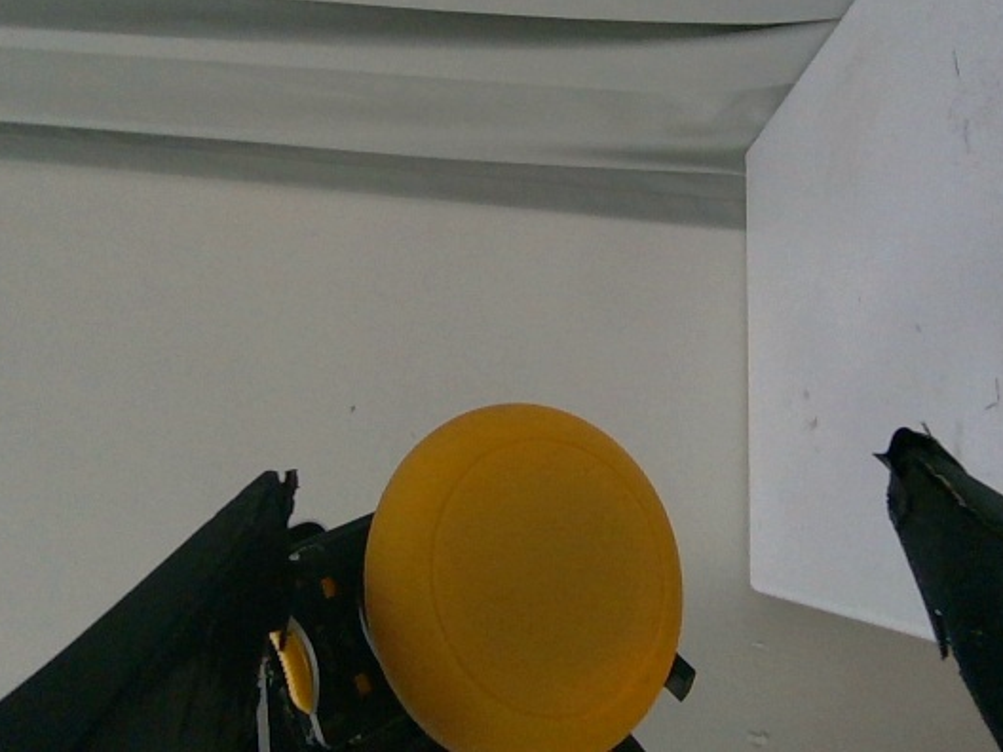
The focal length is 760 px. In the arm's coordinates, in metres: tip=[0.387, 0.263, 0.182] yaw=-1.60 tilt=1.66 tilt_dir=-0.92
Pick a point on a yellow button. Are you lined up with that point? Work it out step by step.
Yellow button: pixel (523, 572)
Going straight down, the gripper lands: right of the image
Gap right in the image ≈ -0.014 m
Gap up in the image ≈ -0.015 m
Image right, in the arm's axes = (cos(yaw), sin(yaw)) = (cos(-1.60), sin(-1.60)) = (-0.029, -1.000)
Image up, in the arm's axes = (-sin(yaw), cos(yaw)) = (1.000, -0.029)
Move = gap right × image right + gap up × image up = -0.014 × (-0.029, -1.000) + (-0.015) × (1.000, -0.029) = (-0.015, 0.014) m
Target = tip + move = (0.387, 0.263) + (-0.015, 0.014) = (0.372, 0.277) m
Distance to move = √((-0.015)² + 0.014²) = 0.021 m
Lined up (within 0.02 m)? 0.021 ≥ 0.02, so no
